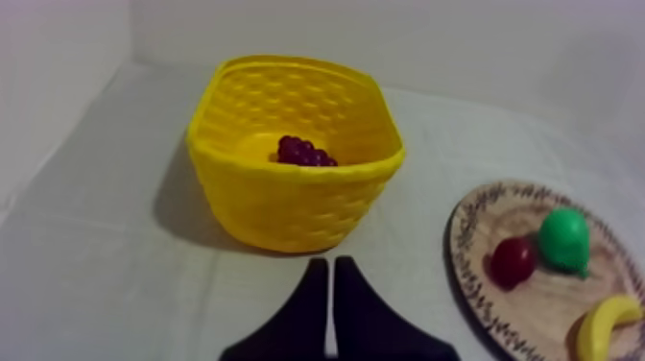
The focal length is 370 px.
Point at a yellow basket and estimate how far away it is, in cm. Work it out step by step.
Position in the image: (289, 205)
Opposite edges: (188, 134), (393, 175)
Size in pixels = √((393 − 188)² + (175 − 134)²) = 209 px
Physical size ≈ 17.3 cm
Depth = focal length × physical size / size in pixels = 370 × 17.3 / 209 = 30.6 cm
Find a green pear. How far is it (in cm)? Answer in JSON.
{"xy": [564, 239], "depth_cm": 36.1}
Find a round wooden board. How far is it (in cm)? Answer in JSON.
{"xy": [547, 306], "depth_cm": 33.8}
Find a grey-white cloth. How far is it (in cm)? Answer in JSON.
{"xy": [115, 269], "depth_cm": 30.4}
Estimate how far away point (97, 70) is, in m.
0.525
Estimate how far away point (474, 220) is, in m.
0.422
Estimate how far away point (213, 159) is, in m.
0.274
